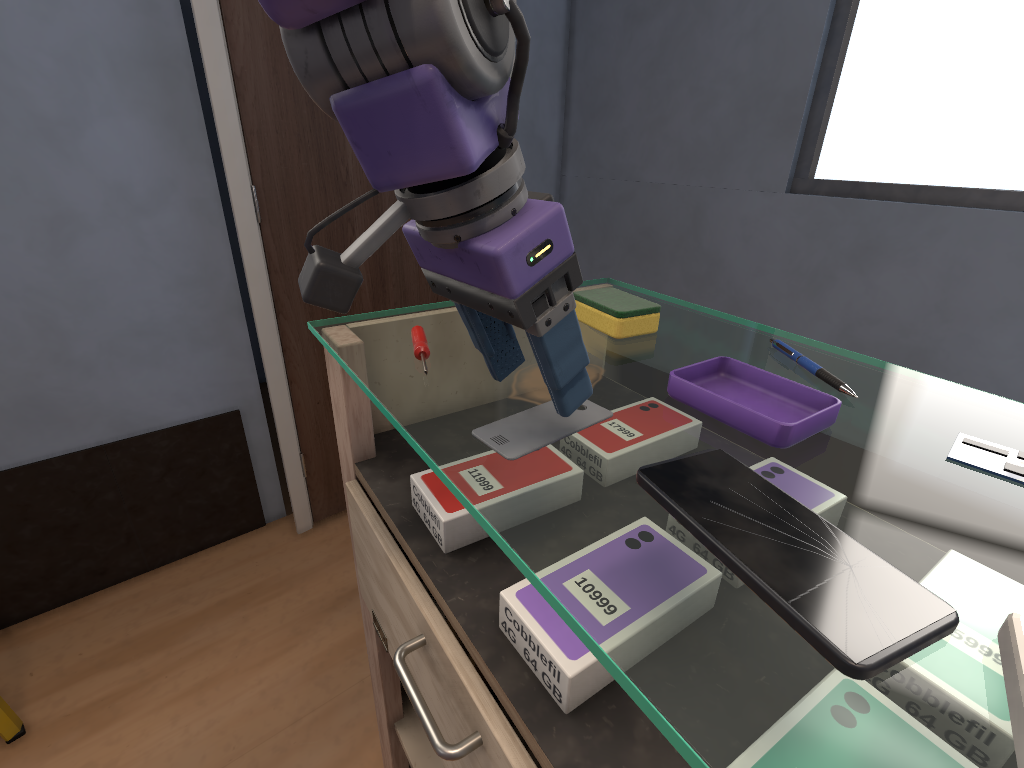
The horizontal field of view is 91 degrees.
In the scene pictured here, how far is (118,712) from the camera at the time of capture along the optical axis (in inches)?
45.77

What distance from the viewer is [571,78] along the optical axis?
1.885m

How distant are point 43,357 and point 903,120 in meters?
2.176

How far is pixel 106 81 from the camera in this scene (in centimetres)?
112.4

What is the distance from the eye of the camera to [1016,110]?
1099 mm

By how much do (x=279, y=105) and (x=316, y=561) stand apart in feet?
4.261

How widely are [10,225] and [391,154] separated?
138.3 cm

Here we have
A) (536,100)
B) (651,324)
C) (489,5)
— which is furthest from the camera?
(536,100)

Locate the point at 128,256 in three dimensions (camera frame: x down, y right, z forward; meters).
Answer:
(-0.317, -0.952, 1.255)

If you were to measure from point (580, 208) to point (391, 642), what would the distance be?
5.862 feet

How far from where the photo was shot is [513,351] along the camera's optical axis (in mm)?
382

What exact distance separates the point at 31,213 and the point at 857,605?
5.204 feet

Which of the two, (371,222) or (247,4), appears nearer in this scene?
(247,4)

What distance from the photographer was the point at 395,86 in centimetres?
20.8

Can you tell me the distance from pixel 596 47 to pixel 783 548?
1.975 meters

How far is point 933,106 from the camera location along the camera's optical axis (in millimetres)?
1200

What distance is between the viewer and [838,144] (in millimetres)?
1363

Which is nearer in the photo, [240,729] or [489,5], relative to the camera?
[489,5]

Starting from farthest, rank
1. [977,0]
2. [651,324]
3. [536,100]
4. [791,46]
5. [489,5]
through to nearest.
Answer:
[536,100], [791,46], [977,0], [651,324], [489,5]

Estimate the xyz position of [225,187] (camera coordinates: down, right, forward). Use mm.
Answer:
(-912, -1330, 2347)

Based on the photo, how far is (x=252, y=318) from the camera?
2617 mm

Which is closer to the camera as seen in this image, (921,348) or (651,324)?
(651,324)

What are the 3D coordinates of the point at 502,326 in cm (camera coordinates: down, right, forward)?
(-4.2, -0.7, 36.6)
